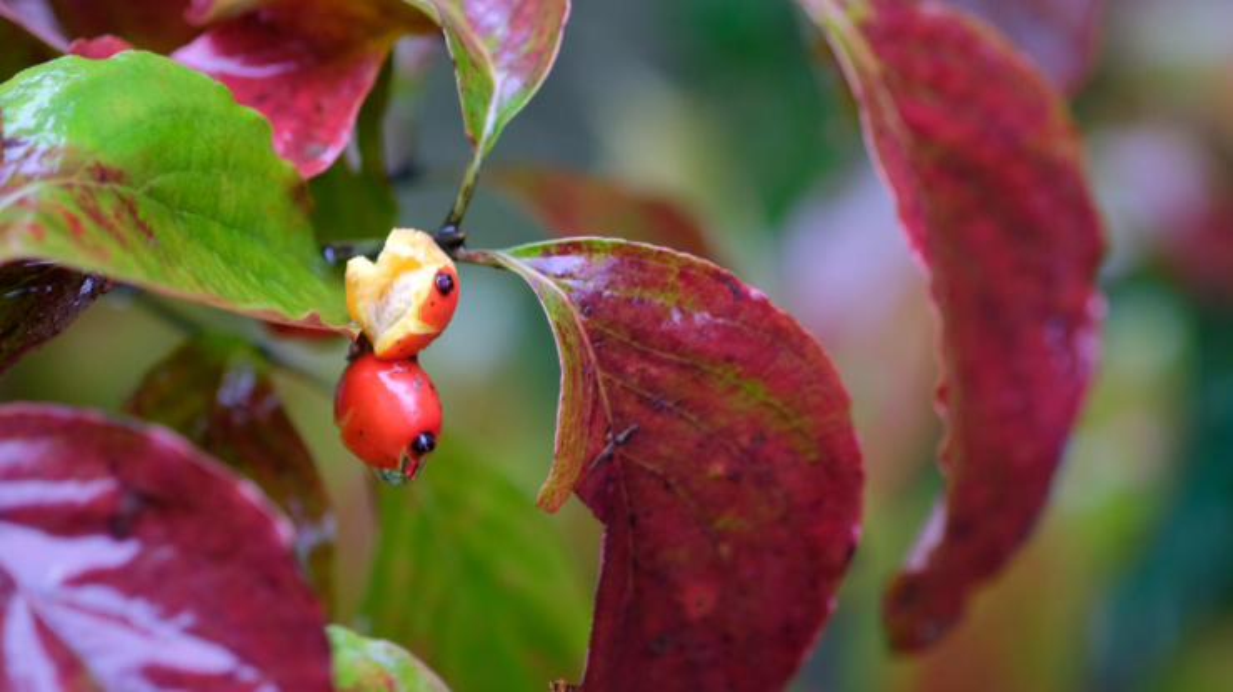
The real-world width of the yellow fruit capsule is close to 1 cm.
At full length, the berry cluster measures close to 2 cm.
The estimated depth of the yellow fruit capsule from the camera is 14 cm.
